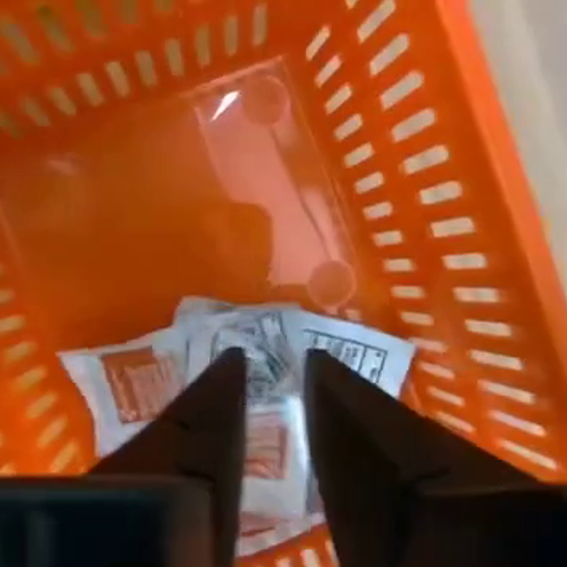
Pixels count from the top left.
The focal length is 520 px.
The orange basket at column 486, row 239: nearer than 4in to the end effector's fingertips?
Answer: yes
